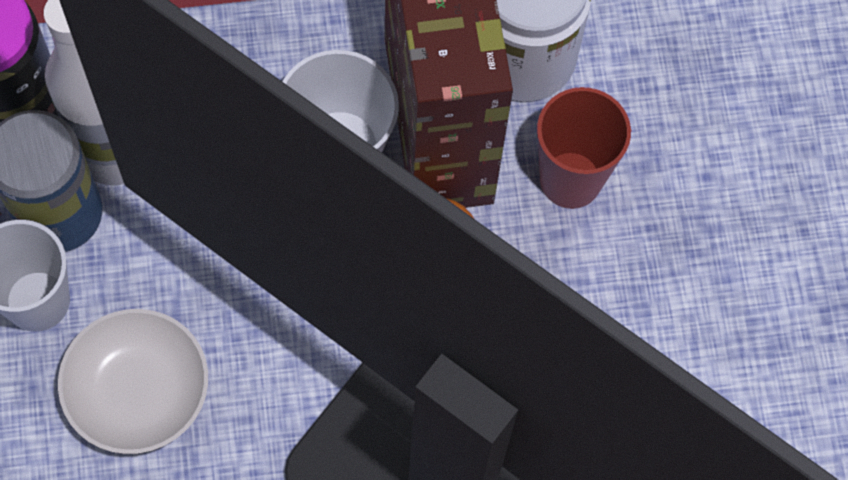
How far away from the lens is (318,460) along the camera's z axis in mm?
1317

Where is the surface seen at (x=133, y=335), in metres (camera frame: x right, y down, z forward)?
(-0.213, 0.070, 1.346)

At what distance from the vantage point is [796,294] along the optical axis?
1379 mm

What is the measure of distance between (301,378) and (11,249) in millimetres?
229

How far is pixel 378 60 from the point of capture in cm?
143.6

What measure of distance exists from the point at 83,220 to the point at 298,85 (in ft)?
0.61

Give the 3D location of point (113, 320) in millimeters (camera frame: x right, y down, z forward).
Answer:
(-226, 59, 1337)

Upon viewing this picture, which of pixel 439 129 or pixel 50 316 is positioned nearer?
pixel 439 129

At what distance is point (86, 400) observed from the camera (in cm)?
133.0

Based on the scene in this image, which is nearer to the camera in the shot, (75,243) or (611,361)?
(611,361)

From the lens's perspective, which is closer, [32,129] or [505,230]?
[32,129]

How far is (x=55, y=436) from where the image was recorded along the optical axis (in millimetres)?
1329

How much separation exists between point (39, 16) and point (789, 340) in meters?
1.40

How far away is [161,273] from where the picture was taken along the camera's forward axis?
1373 mm

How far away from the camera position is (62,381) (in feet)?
4.32

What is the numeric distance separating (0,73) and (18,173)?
0.07 m

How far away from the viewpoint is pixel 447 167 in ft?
4.30

